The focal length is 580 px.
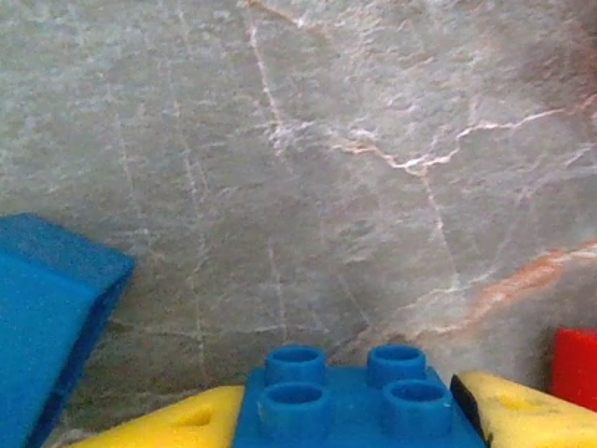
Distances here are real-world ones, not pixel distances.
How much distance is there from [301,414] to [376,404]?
0.01 metres

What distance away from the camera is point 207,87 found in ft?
0.33

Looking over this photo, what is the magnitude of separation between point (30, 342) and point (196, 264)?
0.119 feet

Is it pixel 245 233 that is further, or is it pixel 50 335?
pixel 245 233

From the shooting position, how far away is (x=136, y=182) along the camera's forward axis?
0.10 m

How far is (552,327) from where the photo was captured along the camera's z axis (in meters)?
0.11

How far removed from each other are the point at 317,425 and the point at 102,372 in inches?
1.86

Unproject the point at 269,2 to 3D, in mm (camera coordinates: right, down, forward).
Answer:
(-5, -39, 101)

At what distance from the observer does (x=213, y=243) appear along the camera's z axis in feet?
0.34

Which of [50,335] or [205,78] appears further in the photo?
[205,78]

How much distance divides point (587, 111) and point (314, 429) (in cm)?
8.3

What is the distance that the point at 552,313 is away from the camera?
0.11 meters

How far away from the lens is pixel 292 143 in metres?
0.10

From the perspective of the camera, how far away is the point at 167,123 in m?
0.10

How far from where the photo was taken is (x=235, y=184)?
10.3 cm

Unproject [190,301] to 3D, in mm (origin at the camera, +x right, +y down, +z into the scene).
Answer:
(-18, 13, 103)

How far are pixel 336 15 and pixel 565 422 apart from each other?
0.247 ft

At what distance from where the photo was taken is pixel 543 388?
4.46 inches

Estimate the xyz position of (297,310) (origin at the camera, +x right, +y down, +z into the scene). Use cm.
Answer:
(0.0, 1.5, 10.6)
